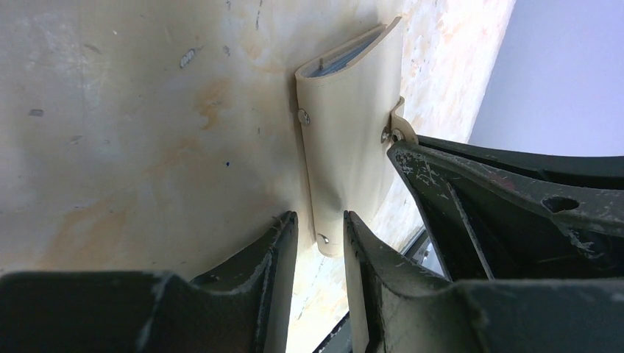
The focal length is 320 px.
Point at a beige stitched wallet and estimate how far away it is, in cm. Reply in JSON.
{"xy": [349, 80], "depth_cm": 12.1}
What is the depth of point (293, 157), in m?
0.137
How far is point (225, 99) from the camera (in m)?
0.097
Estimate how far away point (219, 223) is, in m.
0.114
